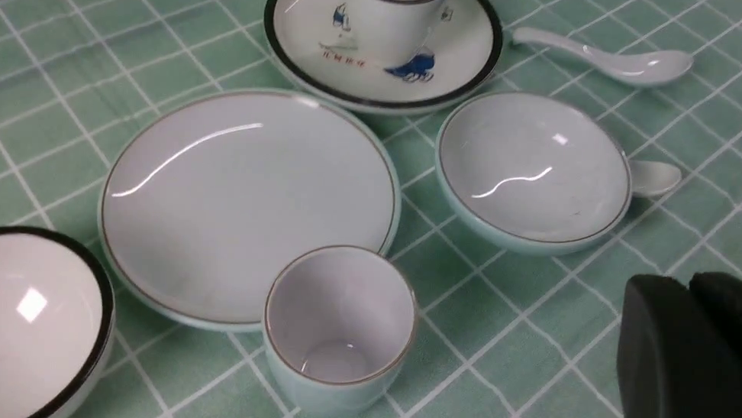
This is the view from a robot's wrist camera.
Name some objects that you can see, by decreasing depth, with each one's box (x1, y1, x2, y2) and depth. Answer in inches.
1. white ceramic spoon: [512, 27, 693, 87], 22.1 in
2. white plate: [436, 92, 632, 254], 19.3 in
3. white ceramic spoon: [629, 160, 682, 198], 18.9 in
4. white plate: [99, 90, 400, 331], 16.9 in
5. white cup: [263, 246, 417, 416], 15.2 in

